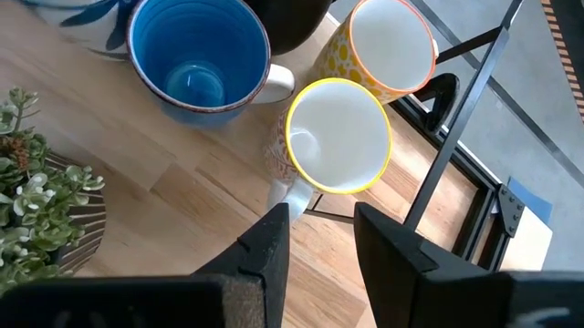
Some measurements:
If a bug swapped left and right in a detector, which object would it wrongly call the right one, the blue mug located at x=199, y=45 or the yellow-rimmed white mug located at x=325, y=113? The blue mug
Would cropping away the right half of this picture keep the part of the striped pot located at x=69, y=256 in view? Yes
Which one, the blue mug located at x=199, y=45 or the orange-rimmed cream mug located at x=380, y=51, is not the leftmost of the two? The orange-rimmed cream mug
